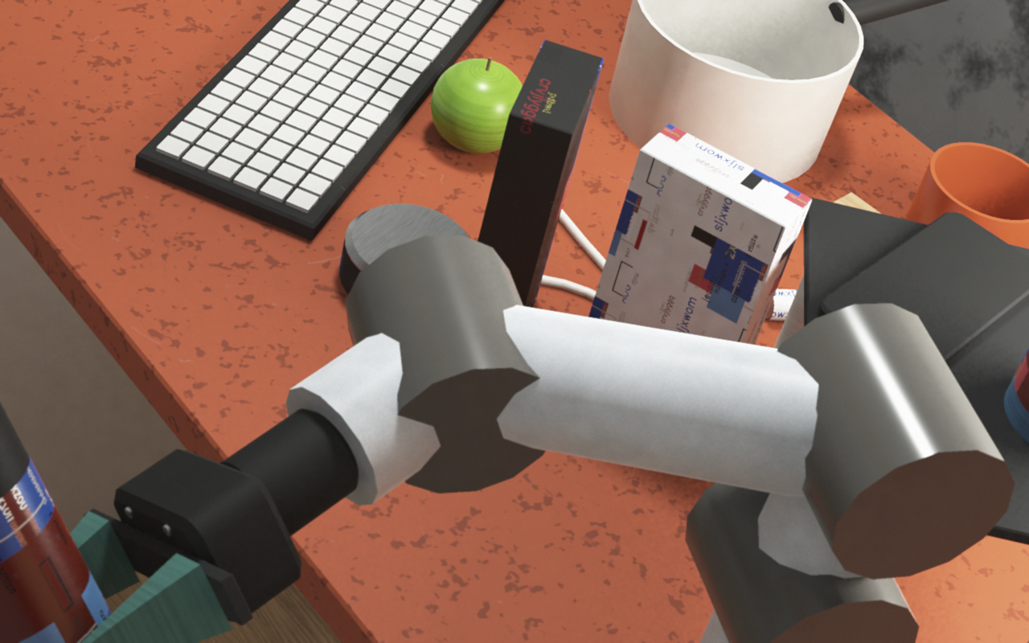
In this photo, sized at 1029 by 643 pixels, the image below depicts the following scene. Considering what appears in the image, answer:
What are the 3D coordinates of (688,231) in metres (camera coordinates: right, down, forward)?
(0.099, -0.051, 1.083)

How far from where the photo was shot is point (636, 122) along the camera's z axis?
4.552 ft

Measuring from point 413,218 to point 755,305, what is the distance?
0.25m

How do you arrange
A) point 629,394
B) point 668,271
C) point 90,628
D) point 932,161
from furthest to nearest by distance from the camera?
point 932,161, point 668,271, point 629,394, point 90,628

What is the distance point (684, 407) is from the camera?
79.8cm

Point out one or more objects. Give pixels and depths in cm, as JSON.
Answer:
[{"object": "phone", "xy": [944, 281], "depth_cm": 106.2}, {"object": "pot", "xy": [735, 101], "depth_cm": 133.2}]

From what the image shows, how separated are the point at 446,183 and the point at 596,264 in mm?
121

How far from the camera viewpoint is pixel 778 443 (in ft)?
2.58

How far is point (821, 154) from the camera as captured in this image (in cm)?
143.6

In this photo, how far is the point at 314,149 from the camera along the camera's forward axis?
1.29 meters

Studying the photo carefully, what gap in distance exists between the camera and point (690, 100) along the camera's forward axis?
1.34 metres

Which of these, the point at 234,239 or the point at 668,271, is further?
the point at 234,239

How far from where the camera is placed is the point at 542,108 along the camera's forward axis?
107.0cm

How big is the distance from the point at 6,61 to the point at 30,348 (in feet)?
1.91

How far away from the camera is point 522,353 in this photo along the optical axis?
0.82m

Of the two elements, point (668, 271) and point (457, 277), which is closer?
point (457, 277)

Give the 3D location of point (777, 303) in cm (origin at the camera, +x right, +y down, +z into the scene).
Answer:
(17.4, -1.2, 126.4)

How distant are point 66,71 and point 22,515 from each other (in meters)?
0.67
